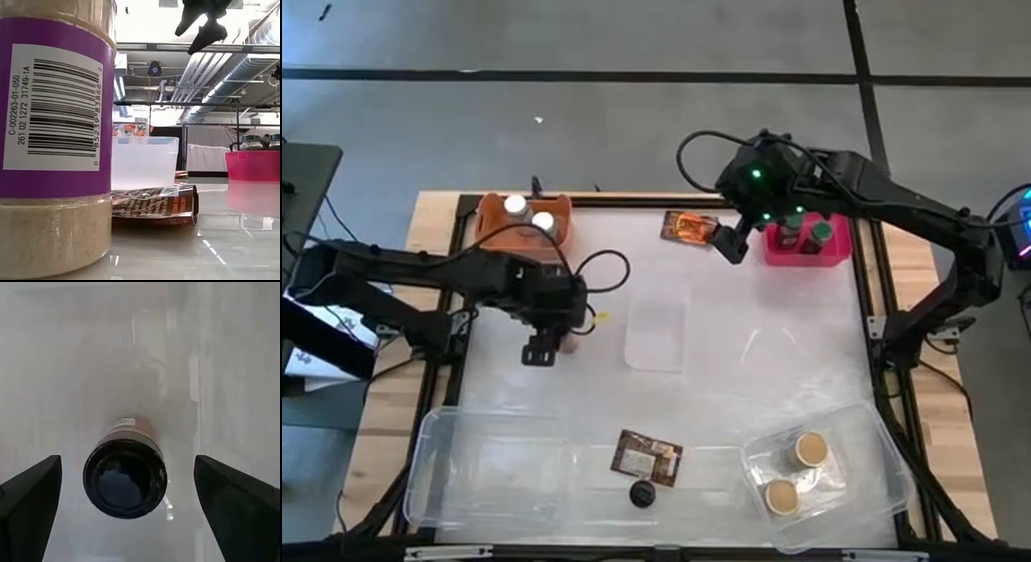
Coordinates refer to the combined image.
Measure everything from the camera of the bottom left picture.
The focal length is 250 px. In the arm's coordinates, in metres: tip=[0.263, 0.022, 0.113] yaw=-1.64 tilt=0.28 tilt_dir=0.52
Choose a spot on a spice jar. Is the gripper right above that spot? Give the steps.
Spice jar: at (125, 479)
Where the gripper would land: (132, 458)
Gap right in the image ≈ -0.004 m
Gap up in the image ≈ -0.011 m
Image right, in the arm's axes = (cos(yaw), sin(yaw)) = (cos(-1.64), sin(-1.64)) = (-0.069, -0.998)
Image up, in the arm's axes = (-sin(yaw), cos(yaw)) = (0.998, -0.069)
Move = gap right × image right + gap up × image up = -0.004 × (-0.069, -0.998) + (-0.011) × (0.998, -0.069) = (-0.011, 0.005) m
Goal = tip + move = (0.263, 0.022) + (-0.011, 0.005) = (0.252, 0.027) m
Length of the move = √((-0.011)² + 0.005²) = 0.012 m
Lined up (within 0.02 m)? 0.012 < 0.02, so yes
